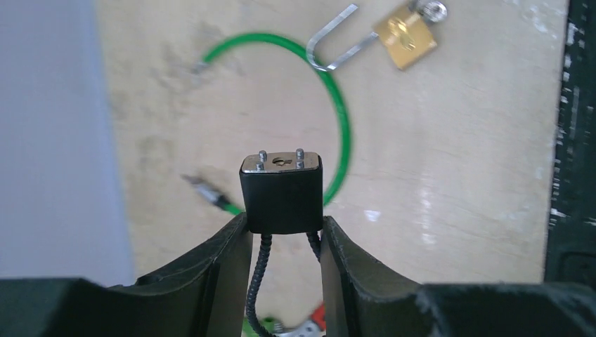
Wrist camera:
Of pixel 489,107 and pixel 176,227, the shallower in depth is pixel 489,107.
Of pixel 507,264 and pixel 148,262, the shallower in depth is pixel 507,264.
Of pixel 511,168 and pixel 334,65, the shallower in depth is pixel 511,168.
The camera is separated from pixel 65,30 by 55.6 cm.
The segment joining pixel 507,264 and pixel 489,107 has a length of 17.2 cm.
